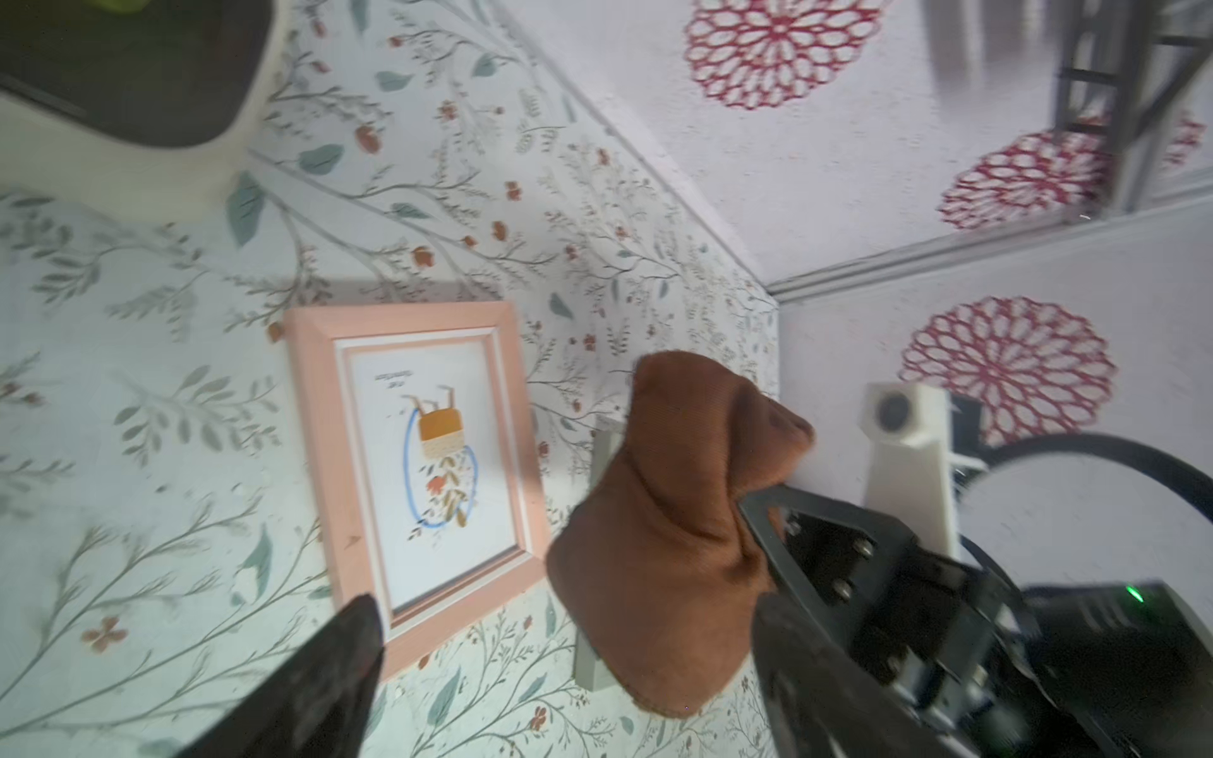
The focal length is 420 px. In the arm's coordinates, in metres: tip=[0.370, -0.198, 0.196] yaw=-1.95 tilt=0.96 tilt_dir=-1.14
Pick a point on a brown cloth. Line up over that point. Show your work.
Brown cloth: at (676, 525)
Going straight down, the gripper lands at: (332, 523)
Offset right in the image ≈ 0.098 m
Offset up in the image ≈ 0.003 m
Image right, in the arm's axes = (cos(yaw), sin(yaw)) = (cos(-1.95), sin(-1.95)) = (-0.370, -0.929)
Image up, in the arm's axes = (-sin(yaw), cos(yaw)) = (0.929, -0.370)
Move = offset right * image right + offset up * image up = 0.098 * (-0.370, -0.929) + 0.003 * (0.929, -0.370) = (-0.033, -0.092) m
New position = tip + move = (0.370, -0.198) + (-0.033, -0.092) = (0.337, -0.290) m
Distance to move = sqrt((-0.033)^2 + (-0.092)^2) = 0.098 m
Lined up to begin with (within 0.02 m)? 0.098 >= 0.02, so no
